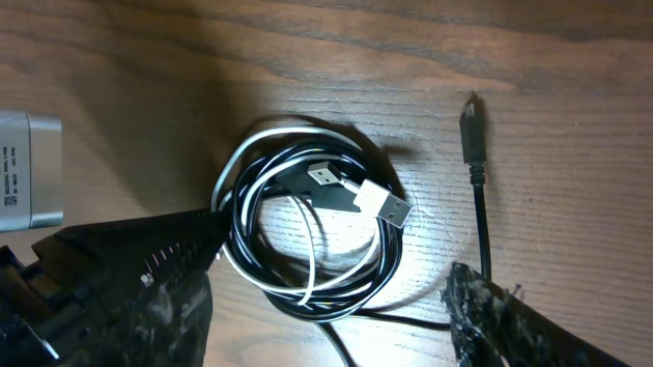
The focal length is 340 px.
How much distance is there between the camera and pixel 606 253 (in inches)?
6.58

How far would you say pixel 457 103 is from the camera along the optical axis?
155 mm

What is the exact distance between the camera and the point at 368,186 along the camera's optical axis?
0.162 metres

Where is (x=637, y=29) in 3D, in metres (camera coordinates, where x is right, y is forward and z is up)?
(0.119, 0.128, 0.059)

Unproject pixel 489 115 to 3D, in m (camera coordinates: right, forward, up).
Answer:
(0.075, 0.154, 0.031)

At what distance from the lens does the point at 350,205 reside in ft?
0.616

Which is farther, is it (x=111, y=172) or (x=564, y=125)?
(x=111, y=172)

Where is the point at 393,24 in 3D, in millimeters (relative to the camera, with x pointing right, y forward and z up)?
(29, 148, 70)

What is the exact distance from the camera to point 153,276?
156mm

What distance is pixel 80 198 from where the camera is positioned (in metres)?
0.244

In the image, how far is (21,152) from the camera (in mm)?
116

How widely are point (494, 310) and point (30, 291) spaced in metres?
0.165

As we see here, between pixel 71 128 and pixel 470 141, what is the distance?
244 millimetres

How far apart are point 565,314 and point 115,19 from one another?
295 millimetres

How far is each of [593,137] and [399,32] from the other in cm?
9.7

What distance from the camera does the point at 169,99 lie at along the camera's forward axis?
0.626 feet

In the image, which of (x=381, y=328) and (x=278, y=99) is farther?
(x=381, y=328)

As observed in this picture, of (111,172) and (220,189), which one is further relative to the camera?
(111,172)

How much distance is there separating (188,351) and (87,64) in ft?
0.621

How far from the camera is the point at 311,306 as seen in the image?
0.696 ft

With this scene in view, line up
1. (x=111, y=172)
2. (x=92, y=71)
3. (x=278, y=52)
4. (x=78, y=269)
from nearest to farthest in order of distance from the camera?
(x=78, y=269)
(x=278, y=52)
(x=92, y=71)
(x=111, y=172)

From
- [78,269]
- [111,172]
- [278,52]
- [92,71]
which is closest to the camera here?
[78,269]

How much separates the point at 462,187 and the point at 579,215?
56 mm
